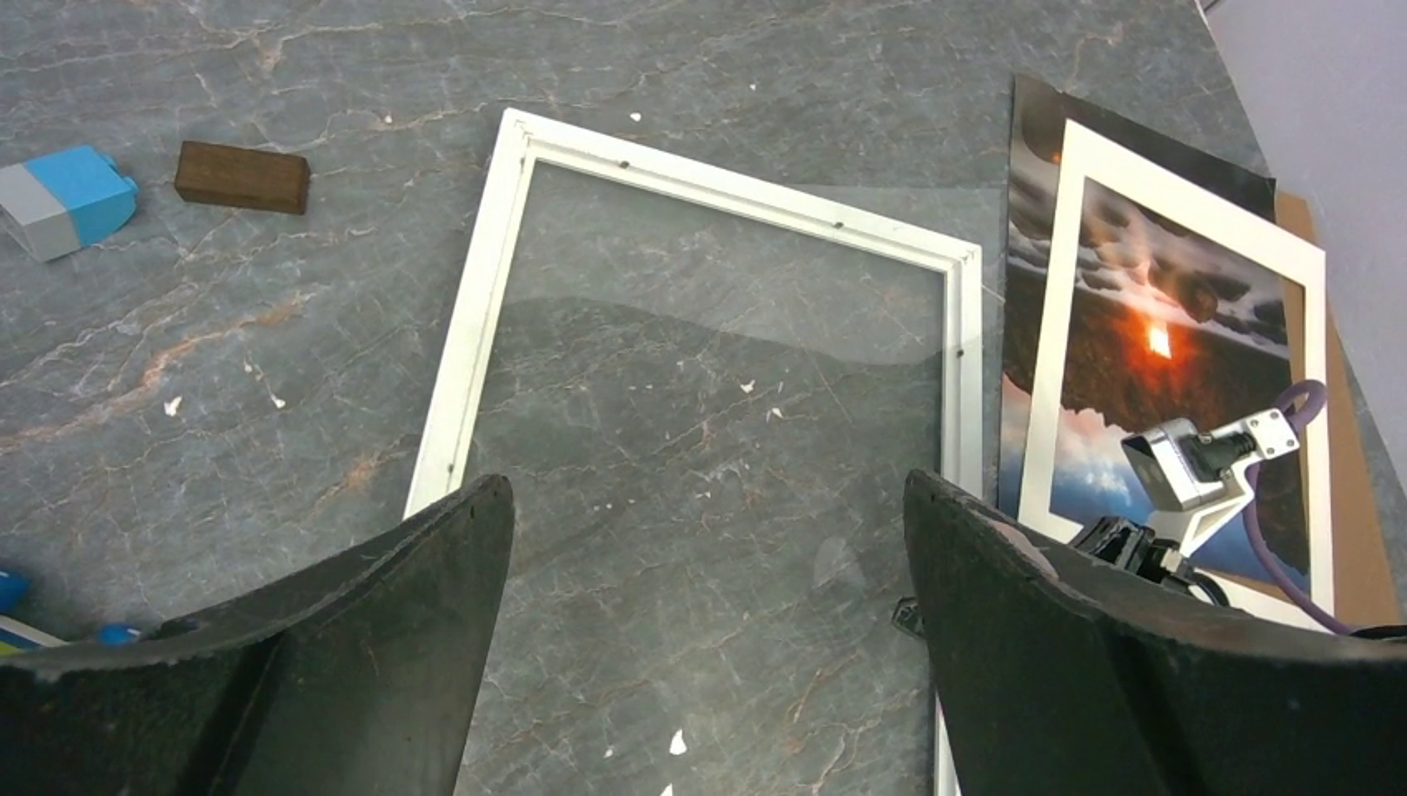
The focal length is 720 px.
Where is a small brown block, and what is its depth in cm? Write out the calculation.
Location: (226, 174)
Edges: (238, 206), (245, 150)
Size in pixels = sqrt((245 - 238)^2 + (206 - 150)^2) = 56 px
Real size: about 3.1 cm
Depth = focal length * real size / size in pixels = 720 * 3.1 / 56 = 39.9 cm
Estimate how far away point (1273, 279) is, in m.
0.651
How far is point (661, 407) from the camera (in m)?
0.441
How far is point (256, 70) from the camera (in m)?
0.420
